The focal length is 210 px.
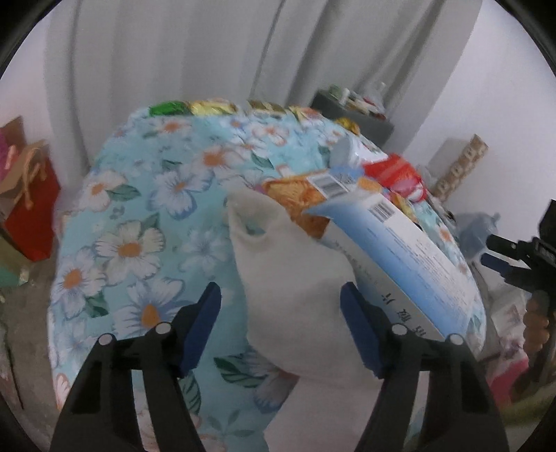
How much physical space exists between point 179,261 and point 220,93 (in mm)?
927

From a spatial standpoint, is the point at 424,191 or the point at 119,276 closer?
the point at 119,276

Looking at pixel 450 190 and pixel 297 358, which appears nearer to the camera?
pixel 297 358

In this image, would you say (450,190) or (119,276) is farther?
(450,190)

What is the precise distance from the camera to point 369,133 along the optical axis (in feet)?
3.575

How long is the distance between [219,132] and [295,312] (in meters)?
0.257

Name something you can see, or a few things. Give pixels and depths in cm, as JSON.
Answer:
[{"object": "crumpled white paper", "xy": [292, 278], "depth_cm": 12.2}, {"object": "blue-and-white box", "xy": [400, 250], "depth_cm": 12.5}, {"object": "blue floral cloth", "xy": [146, 195], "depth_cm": 17.2}]

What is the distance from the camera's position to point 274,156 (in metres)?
0.263

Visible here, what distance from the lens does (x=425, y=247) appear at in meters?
0.133

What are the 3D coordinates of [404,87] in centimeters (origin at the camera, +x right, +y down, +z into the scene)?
(90.3, -101.6, 103.3)

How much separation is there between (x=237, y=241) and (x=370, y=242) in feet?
0.288

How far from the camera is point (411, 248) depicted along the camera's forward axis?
12.8 centimetres

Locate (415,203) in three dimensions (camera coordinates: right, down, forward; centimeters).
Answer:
(25.3, -5.0, 32.3)

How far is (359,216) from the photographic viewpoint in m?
0.138

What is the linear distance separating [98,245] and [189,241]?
0.083 metres

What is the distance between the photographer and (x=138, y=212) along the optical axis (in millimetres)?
159

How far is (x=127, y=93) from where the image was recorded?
57.1 cm

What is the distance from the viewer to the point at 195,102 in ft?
1.006
